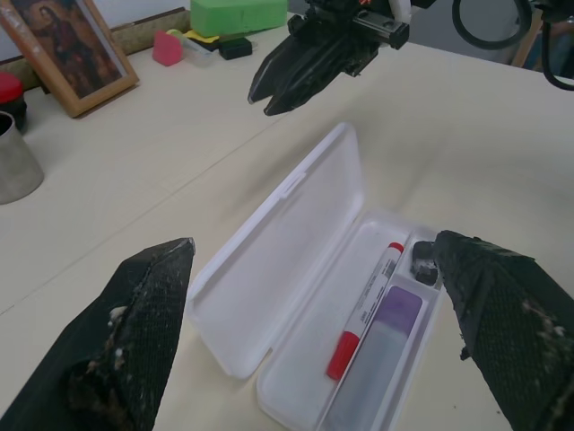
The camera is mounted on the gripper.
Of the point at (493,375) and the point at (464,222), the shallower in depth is the point at (493,375).
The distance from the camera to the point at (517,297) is 7 centimetres.
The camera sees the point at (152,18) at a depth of 63 centimetres.
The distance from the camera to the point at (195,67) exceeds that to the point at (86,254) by 26 centimetres.
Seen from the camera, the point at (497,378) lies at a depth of 7 centimetres.
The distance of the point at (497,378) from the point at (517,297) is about 2 centimetres.
